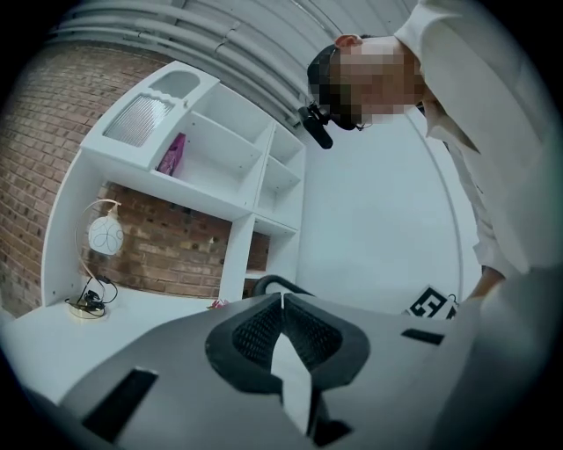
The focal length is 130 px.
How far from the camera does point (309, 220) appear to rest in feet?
3.045

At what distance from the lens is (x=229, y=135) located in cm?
52.6

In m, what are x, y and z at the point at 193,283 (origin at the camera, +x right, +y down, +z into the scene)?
(-0.478, 0.306, 0.609)

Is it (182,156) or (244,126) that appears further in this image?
(244,126)

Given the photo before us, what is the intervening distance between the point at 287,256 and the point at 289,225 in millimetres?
173

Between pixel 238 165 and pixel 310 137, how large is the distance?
0.886m

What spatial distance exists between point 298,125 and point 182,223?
1.682 m

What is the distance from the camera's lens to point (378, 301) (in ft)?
1.565

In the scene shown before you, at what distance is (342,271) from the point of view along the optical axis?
2.149ft

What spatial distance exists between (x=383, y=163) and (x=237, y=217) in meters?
0.871

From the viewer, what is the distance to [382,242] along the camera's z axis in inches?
21.34

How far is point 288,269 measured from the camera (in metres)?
0.693

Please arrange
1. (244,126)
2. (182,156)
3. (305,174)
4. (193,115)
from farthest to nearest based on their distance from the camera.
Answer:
(305,174)
(244,126)
(182,156)
(193,115)

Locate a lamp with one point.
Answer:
[106, 235]

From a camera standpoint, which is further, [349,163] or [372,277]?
[349,163]

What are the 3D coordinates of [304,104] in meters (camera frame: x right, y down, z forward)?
(0.234, -1.246, 1.047)

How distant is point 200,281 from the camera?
63.7cm

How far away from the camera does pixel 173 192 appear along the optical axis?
42.5 cm
